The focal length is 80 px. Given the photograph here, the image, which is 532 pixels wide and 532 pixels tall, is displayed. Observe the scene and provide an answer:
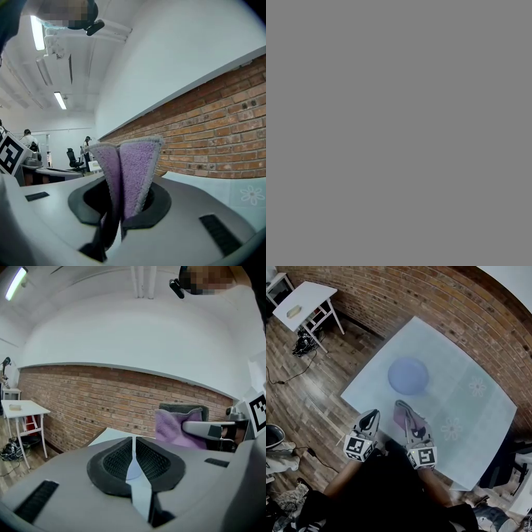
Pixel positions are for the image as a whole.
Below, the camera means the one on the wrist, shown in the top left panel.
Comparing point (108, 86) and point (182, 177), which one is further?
point (108, 86)

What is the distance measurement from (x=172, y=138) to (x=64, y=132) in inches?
162.07

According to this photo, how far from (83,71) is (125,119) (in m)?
1.922

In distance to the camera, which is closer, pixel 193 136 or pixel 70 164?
pixel 193 136

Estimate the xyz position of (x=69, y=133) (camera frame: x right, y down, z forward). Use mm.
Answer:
(-2938, 49, 2969)

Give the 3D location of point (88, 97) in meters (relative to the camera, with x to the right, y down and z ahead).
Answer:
(-1.721, -1.437, 2.632)

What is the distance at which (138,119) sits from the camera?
1.103m

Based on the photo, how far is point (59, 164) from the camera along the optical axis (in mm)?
2537

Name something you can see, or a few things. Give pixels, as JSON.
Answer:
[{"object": "cloth", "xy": [128, 172]}]

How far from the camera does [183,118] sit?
60.8 centimetres

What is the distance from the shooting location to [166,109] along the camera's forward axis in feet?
2.408

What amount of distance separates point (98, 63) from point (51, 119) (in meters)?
3.325

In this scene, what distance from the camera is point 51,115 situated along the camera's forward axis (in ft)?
8.212

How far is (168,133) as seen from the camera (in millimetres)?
741

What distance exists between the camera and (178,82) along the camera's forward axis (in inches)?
18.37

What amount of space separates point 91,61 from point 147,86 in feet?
5.773

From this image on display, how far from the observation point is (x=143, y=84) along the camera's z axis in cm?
74.9

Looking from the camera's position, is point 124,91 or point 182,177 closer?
point 182,177
